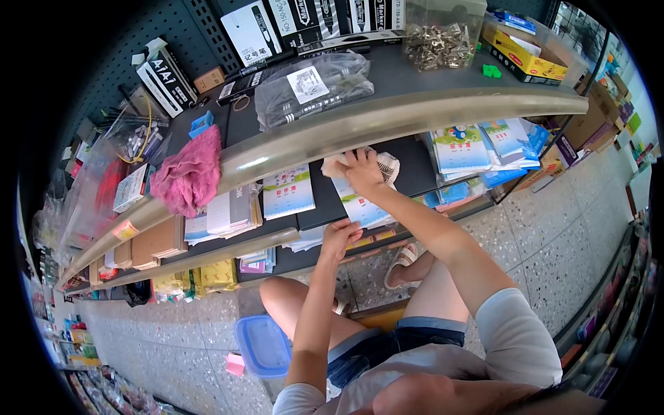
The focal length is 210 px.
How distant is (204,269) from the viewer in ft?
2.96

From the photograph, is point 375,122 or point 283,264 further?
point 283,264

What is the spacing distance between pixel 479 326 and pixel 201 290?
1.15 meters

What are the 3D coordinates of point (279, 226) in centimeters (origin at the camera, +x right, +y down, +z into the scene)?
(-16.5, 4.1, 54.0)

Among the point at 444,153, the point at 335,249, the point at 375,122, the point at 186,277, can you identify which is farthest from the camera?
the point at 186,277

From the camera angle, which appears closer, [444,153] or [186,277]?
[444,153]

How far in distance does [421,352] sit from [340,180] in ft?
1.48

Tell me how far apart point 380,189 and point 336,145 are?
237 mm

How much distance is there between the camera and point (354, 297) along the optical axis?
3.351ft

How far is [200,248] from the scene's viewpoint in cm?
55.6

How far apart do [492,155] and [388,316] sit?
585 millimetres

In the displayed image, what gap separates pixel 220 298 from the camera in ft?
3.47

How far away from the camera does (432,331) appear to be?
0.47 meters

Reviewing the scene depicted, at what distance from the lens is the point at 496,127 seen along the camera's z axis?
0.51m

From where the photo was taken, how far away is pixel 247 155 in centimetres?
23.0

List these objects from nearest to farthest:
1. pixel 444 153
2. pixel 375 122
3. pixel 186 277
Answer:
1. pixel 375 122
2. pixel 444 153
3. pixel 186 277

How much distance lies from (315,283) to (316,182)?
273 millimetres

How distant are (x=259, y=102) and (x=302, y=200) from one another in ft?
1.07

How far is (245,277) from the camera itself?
934 mm

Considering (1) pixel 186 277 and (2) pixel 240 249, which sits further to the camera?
(1) pixel 186 277

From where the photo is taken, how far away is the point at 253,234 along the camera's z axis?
0.54 m

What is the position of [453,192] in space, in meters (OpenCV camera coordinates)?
(0.534, -0.087, 0.914)

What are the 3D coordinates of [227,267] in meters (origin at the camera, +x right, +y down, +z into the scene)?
(-0.559, 0.278, 0.910)
